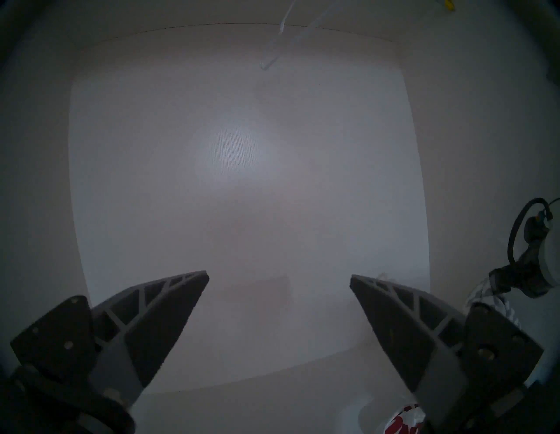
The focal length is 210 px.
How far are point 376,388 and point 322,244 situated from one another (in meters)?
0.37

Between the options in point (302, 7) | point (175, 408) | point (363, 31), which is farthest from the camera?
point (363, 31)

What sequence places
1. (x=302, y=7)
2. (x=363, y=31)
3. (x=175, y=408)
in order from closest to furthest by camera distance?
(x=175, y=408), (x=302, y=7), (x=363, y=31)

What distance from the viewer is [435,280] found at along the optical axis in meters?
0.63

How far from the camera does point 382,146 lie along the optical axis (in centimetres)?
59.9

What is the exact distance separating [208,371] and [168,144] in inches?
22.41

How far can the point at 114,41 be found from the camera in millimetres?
421

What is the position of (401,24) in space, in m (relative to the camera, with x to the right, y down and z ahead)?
(0.379, -0.590, 0.520)

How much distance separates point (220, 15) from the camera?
456 millimetres

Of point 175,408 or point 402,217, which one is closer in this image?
point 175,408

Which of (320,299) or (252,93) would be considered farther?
(320,299)

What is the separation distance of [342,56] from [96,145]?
699mm

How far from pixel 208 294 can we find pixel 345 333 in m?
0.40

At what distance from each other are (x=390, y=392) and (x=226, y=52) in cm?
90.4

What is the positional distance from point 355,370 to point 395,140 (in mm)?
654

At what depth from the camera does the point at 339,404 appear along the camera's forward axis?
40.0 cm

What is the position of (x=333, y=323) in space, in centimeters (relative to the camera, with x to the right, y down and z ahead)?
(15.3, 29.9, 57.0)

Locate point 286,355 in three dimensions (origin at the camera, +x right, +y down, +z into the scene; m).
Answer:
(0.023, 0.376, 0.541)

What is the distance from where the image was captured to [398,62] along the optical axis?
2.024 ft

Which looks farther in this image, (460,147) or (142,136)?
(460,147)

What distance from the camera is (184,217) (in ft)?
1.57

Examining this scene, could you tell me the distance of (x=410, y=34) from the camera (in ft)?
1.75

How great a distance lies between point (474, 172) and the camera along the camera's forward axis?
0.47m
